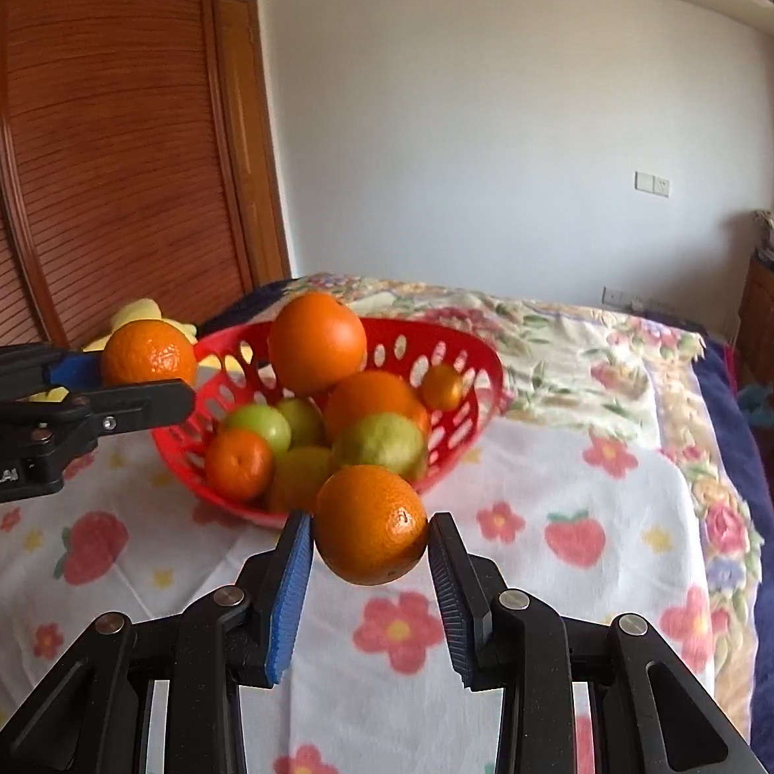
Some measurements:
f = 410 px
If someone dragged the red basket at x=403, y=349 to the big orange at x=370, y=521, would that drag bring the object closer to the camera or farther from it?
Closer
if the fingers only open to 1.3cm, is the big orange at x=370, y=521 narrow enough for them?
No
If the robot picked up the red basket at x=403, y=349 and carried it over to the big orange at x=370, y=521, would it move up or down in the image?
Down
